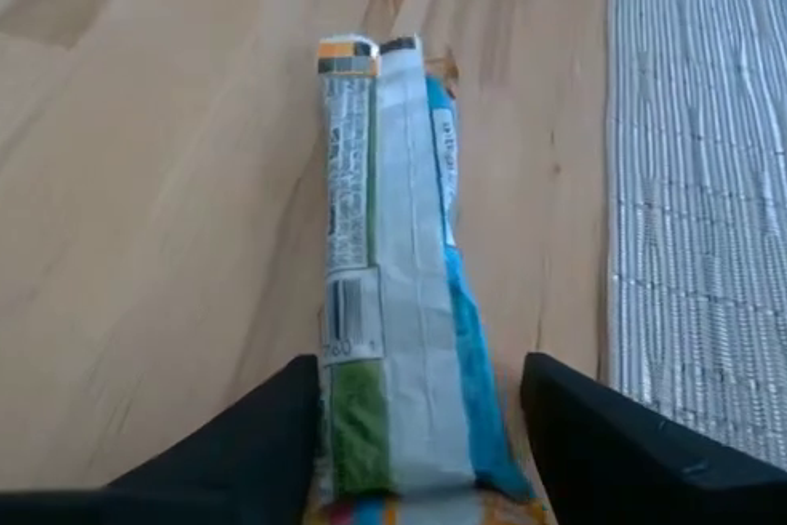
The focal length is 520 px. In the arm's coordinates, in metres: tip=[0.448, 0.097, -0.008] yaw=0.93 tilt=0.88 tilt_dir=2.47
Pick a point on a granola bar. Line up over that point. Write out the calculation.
Granola bar: at (395, 319)
Where the gripper would land: (423, 376)
Error right in the picture ≈ -0.008 m
Error up in the picture ≈ 0.002 m
Picture right, in the arm's axes = (cos(yaw), sin(yaw)) = (cos(0.93), sin(0.93)) = (0.598, 0.802)
Picture up, in the arm's axes = (-sin(yaw), cos(yaw)) = (-0.802, 0.598)
Move = error right × picture right + error up × picture up = -0.008 × (0.598, 0.802) + 0.002 × (-0.802, 0.598) = (-0.006, -0.005) m
New position = tip + move = (0.448, 0.097) + (-0.006, -0.005) = (0.442, 0.092) m
Distance to move = √((-0.006)² + (-0.005)²) = 0.008 m
Lined up already (within 0.02 m)? 0.008 < 0.02, so yes
